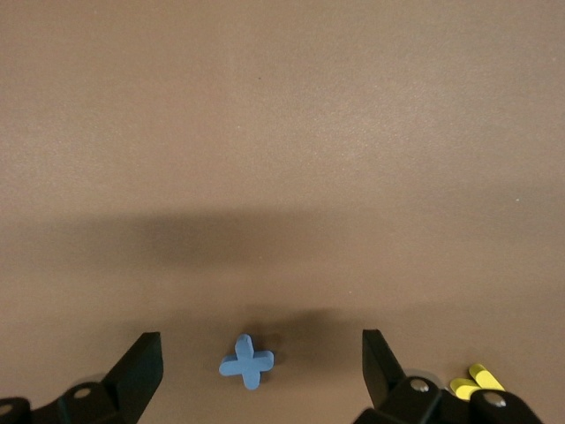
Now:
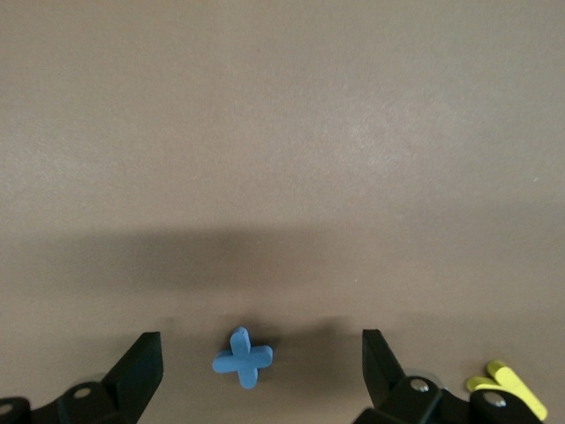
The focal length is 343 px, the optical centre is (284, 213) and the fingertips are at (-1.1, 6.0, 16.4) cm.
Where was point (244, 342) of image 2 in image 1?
[248, 348]
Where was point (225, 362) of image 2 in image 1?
[230, 366]
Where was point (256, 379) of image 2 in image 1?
[259, 381]
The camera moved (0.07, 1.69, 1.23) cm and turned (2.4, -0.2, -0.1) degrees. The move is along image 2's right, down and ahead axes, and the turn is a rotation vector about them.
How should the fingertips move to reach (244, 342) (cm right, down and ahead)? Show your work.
In image 1: (248, 348)
Lens distortion: small
Without the rotation = (248, 348) rotated by (-2.4, 0.2, 0.1) degrees = (248, 365)
Shift in y = 365 - 342 = 23 px
Pixels from centre = 365 - 213 = 152 px
Depth = (focal length * move down - pixels from centre * move ahead) / shift = (343 * 1.69 - 152 * 1.23) / 23 = (579.67 - 186.96) / 23 = 392.71 / 23 = 17.1 cm
Right of the camera = (x - centre x) * depth / focal length = (244 - 284) * 17.1 / 343 = -2.0 cm
Down from the camera = (y - centre y) * depth / focal length = (342 - 213) * 17.1 / 343 = 6.4 cm
Offset = (right, down, depth) - fingertips = (-2.0, 6.4, 17.1) - (-1.1, 6.0, 16.4) = (-0.9, 0.4, 0.7) cm
If I closed now, would that point be between the fingertips? maybe
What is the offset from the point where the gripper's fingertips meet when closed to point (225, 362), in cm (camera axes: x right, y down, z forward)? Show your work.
In image 1: (230, 366)
Lens distortion: small
Without the rotation = (230, 366) rotated by (-2.4, 0.2, 0.1) degrees = (230, 383)
Shift in y = 383 - 362 = 21 px
Pixels from centre = 383 - 213 = 170 px
Depth = (focal length * move down - pixels from centre * move ahead) / shift = (343 * 1.69 - 170 * 1.23) / 21 = (579.67 - 209.1) / 21 = 370.57 / 21 = 17.6 cm
Right of the camera = (x - centre x) * depth / focal length = (225 - 284) * 17.6 / 343 = -3.0 cm
Down from the camera = (y - centre y) * depth / focal length = (362 - 213) * 17.6 / 343 = 7.6 cm
Offset = (right, down, depth) - fingertips = (-3.0, 7.6, 17.6) - (-1.1, 6.0, 16.4) = (-1.9, 1.6, 1.2) cm
If I closed now, would that point be between the fingertips? no
